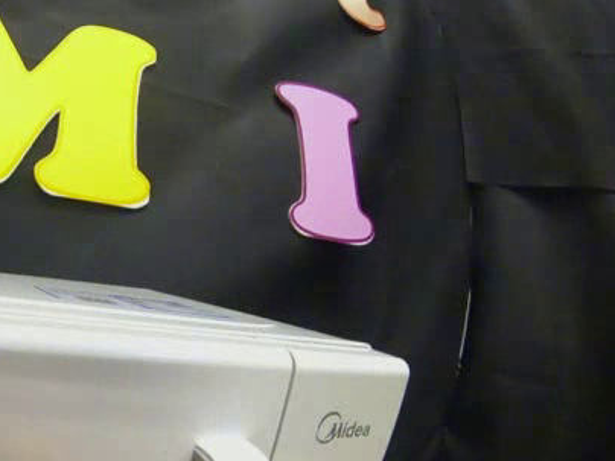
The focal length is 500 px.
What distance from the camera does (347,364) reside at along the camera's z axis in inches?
7.33

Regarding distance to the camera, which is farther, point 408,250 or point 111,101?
point 408,250

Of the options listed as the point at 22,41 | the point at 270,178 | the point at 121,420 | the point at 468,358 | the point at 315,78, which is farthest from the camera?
the point at 468,358

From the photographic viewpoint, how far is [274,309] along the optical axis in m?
0.736

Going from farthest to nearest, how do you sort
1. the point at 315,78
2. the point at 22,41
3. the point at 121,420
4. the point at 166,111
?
the point at 315,78
the point at 166,111
the point at 22,41
the point at 121,420

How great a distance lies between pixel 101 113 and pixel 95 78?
60 mm

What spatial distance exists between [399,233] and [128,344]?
86.7cm

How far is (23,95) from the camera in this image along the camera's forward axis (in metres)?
0.512

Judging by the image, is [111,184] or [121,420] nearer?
[121,420]

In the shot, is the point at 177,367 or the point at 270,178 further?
the point at 270,178

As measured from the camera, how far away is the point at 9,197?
1.600 ft

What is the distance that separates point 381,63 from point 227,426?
1036 millimetres

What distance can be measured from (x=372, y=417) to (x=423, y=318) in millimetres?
823

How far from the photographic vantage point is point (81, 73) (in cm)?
57.3

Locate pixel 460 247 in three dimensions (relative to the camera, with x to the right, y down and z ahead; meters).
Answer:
(0.361, 0.022, 1.094)

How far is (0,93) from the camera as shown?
1.609 ft

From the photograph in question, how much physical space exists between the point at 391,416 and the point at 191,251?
0.490 metres

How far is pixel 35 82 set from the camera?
1.723ft

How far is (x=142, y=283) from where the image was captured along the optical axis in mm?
591

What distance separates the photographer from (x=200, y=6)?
0.744 metres

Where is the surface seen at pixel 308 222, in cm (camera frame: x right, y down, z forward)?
(0.2, -1.4, 80.1)

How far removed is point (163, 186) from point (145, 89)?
0.537ft

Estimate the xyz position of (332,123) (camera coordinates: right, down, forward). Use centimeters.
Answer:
(6.1, -21.5, 88.0)
